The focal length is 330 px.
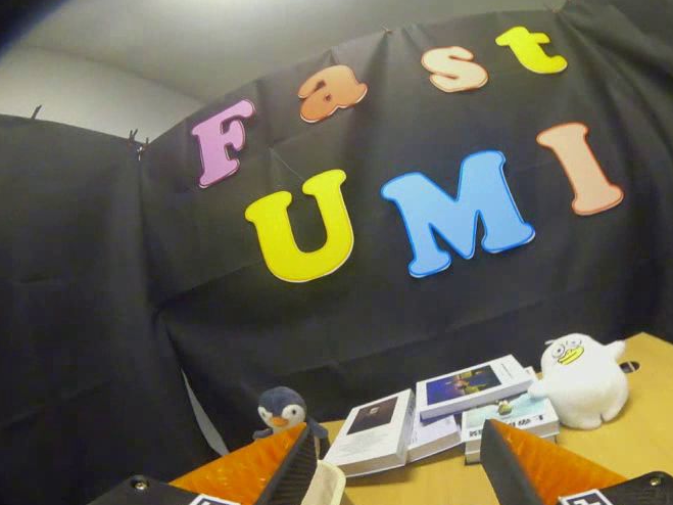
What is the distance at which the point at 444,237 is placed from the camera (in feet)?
2.937

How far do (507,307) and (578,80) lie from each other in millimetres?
884

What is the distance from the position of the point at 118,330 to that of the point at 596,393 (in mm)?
1278

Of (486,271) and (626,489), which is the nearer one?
(626,489)

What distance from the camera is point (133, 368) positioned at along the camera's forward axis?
898 mm

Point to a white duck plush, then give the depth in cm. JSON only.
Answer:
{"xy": [580, 381], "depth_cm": 40.9}

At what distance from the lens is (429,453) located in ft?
1.587

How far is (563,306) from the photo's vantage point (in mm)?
759

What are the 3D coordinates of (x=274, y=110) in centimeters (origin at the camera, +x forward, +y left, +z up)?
(110.5, 24.4, 58.8)

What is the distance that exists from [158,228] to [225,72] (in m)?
1.873

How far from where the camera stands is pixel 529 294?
80.1cm

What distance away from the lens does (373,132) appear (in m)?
0.977

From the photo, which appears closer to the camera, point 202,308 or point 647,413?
point 647,413

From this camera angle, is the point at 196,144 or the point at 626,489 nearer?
the point at 626,489

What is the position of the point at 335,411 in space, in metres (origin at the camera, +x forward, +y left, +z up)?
(0.954, 0.021, -0.571)

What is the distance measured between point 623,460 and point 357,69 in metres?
1.369

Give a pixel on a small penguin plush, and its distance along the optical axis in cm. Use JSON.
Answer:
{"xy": [284, 413], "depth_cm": 60.0}

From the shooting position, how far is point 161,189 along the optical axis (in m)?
1.208

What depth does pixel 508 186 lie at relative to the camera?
83.1 centimetres
